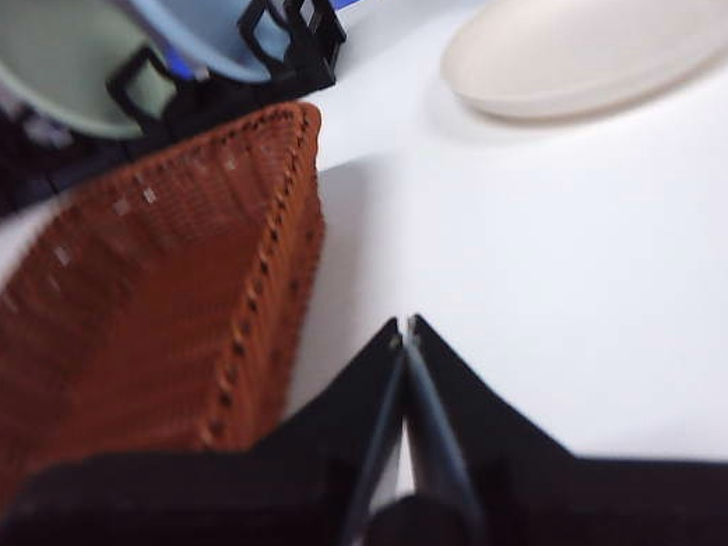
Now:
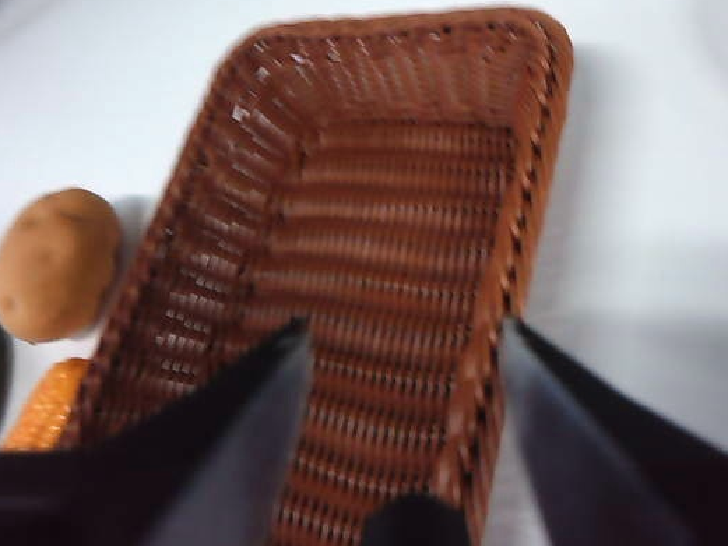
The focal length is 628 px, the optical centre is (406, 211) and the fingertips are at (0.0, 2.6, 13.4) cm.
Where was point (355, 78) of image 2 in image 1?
[169, 208]
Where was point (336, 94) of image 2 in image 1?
[154, 230]
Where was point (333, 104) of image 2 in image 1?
[152, 240]
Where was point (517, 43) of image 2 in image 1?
[283, 126]
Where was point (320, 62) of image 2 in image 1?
[138, 203]
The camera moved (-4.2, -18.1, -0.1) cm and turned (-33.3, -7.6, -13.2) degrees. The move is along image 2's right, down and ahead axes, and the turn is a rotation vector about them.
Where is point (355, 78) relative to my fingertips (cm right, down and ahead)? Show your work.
In image 1: (169, 208)
Lens distortion: small
Corrected for the turn = (169, 208) rotated by (33.3, 7.6, 13.2) degrees = (276, -253)
Shift in y = -253 − 78 = -331 px
Pixels from centre = -253 − 211 = -464 px
Depth = (focal length × move down − pixels from centre × move ahead) ÷ shift = (628 × (-18.1) − (-464) × (-0.1)) ÷ (-331) = (-11366.8 − 46.4) ÷ (-331) = -11413.2 ÷ (-331) = 34.5 cm
Right of the camera = (x − centre x) × depth ÷ focal length = (355 − 406) × 34.5 ÷ 628 = -2.8 cm
Down from the camera = (y − centre y) × depth ÷ focal length = (78 − 211) × 34.5 ÷ 628 = -7.3 cm
From the fingertips = (right, down, depth) − fingertips = (-2.8, -7.3, 34.5) − (0.0, 2.6, 13.4) = (-2.8, -9.9, 21.1) cm
Between the fingers? no
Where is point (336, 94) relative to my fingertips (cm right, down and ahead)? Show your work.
In image 1: (154, 230)
Lens distortion: small
Corrected for the turn = (154, 230) rotated by (33.3, 7.6, 13.2) degrees = (258, -226)
Shift in y = -226 − 94 = -320 px
Pixels from centre = -226 − 211 = -437 px
Depth = (focal length × move down − pixels from centre × move ahead) ÷ shift = (628 × (-18.1) − (-437) × (-0.1)) ÷ (-320) = (-11366.8 − 43.7) ÷ (-320) = -11410.5 ÷ (-320) = 35.7 cm
Right of the camera = (x − centre x) × depth ÷ focal length = (336 − 406) × 35.7 ÷ 628 = -4.0 cm
Down from the camera = (y − centre y) × depth ÷ focal length = (94 − 211) × 35.7 ÷ 628 = -6.7 cm
From the fingertips = (right, down, depth) − fingertips = (-4.0, -6.7, 35.7) − (0.0, 2.6, 13.4) = (-4.0, -9.3, 22.3) cm
Between the fingers? no
